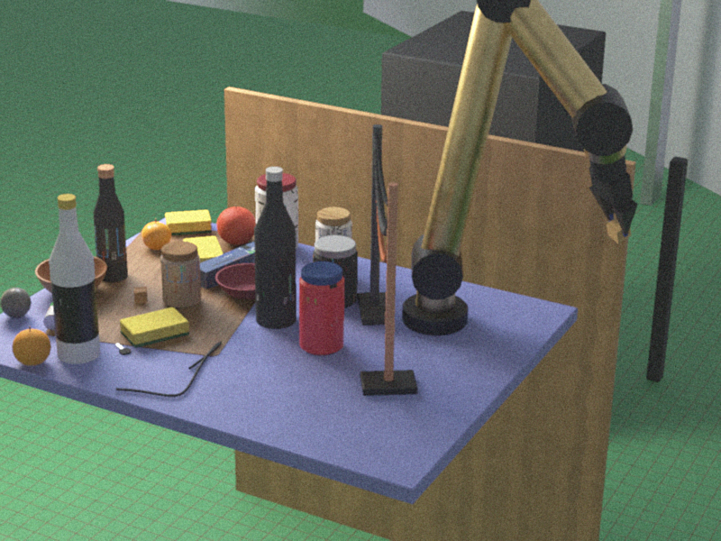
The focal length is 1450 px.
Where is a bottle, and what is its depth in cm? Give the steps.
Location: (73, 289)
Edge pixels: (65, 194), (79, 363)
Size in the image = √((79 - 65)² + (363 - 194)²) = 170 px
Actual size ≈ 30.8 cm
Distance from the camera = focal length × actual size / size in the image = 1450 × 30.8 / 170 = 262.7 cm
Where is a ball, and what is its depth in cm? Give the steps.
Location: (15, 302)
Edge pixels: (5, 292), (26, 313)
Size in the image = √((26 - 5)² + (313 - 292)²) = 30 px
Actual size ≈ 5.5 cm
Distance from the camera = focal length × actual size / size in the image = 1450 × 5.5 / 30 = 265.8 cm
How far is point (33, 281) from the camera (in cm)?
485.8
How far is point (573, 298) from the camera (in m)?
3.061
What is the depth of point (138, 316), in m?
2.666
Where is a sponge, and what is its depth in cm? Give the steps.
Location: (188, 223)
Edge pixels: (166, 224), (211, 221)
Size in the image = √((211 - 166)² + (224 - 221)²) = 45 px
Actual size ≈ 9.5 cm
Distance from the camera = focal length × actual size / size in the image = 1450 × 9.5 / 45 = 306.1 cm
